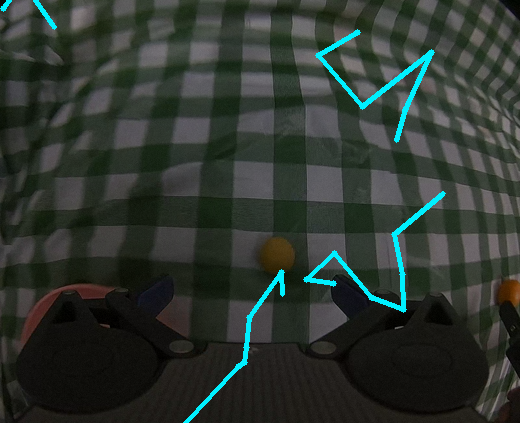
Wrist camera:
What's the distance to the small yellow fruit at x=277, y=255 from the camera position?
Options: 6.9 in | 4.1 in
6.9 in
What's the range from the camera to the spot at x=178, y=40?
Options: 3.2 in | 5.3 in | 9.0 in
9.0 in
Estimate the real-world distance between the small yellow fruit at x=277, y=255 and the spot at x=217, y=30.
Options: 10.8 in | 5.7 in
10.8 in
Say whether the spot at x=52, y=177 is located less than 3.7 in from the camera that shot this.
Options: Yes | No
No
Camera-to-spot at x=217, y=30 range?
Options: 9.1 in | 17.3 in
9.1 in
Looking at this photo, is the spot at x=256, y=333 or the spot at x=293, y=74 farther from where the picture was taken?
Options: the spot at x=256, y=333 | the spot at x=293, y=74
the spot at x=293, y=74
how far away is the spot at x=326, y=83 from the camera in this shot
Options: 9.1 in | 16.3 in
9.1 in
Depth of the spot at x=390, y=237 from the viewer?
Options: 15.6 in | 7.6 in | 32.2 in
7.6 in
